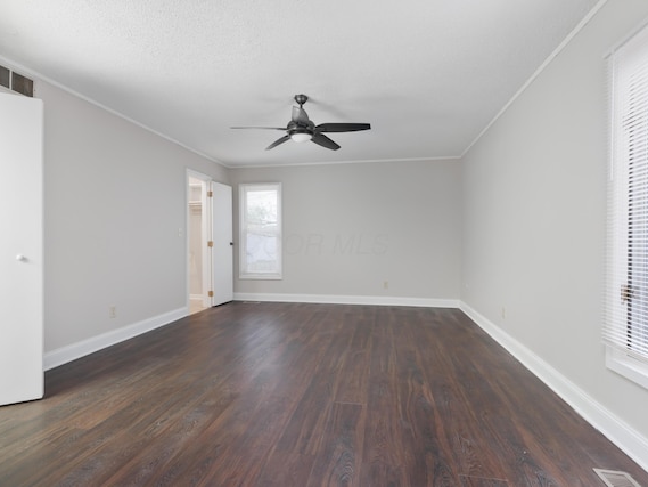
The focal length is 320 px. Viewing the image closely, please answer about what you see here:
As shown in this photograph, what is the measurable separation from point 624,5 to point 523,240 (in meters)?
1.80

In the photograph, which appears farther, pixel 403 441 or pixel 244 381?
pixel 244 381

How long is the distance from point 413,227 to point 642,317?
13.5 ft

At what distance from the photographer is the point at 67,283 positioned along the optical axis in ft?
9.69

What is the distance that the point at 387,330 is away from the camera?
163 inches

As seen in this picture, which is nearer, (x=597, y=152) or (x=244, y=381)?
(x=597, y=152)

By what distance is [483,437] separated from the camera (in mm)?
1848

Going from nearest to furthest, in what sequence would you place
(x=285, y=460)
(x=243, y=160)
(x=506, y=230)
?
(x=285, y=460) → (x=506, y=230) → (x=243, y=160)

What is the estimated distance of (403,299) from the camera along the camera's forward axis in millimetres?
5787

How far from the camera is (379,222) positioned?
229 inches

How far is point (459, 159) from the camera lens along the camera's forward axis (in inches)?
221

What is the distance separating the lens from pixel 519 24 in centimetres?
216

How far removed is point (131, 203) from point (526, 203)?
4.16m

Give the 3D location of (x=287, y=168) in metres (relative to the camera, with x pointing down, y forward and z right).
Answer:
(-1.42, 6.11, -0.69)

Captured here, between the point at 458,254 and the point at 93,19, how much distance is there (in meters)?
5.44

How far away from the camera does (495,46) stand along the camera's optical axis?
7.87 feet

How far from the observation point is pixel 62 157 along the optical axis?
2.92 metres

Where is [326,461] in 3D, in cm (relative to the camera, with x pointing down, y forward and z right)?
(109, 162, 1)

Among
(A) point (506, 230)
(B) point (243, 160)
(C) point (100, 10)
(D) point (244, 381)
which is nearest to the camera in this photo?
(C) point (100, 10)

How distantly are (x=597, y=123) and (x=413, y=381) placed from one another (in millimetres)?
2126

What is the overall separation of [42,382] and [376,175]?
202 inches

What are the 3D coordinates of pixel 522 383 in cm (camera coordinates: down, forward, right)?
(109, 257, 154)

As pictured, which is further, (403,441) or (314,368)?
(314,368)
